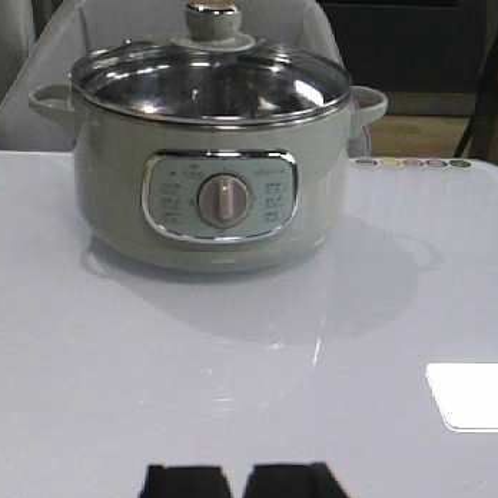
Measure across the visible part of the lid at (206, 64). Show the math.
Physical span ≈ 22.8 cm
Edges: (76, 64), (337, 64)
Apparent span = 337 − 76 = 261 px
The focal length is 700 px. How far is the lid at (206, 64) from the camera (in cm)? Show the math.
Distance from the camera = focal length × physical span / apparent span = 700 × 22.8 / 261 = 61.1 cm
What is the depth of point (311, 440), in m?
0.44
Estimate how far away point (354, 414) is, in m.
0.46
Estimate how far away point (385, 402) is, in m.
0.47
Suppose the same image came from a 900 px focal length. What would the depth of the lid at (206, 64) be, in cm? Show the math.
Distance from the camera = focal length × physical span / apparent span = 900 × 22.8 / 261 = 78.6 cm
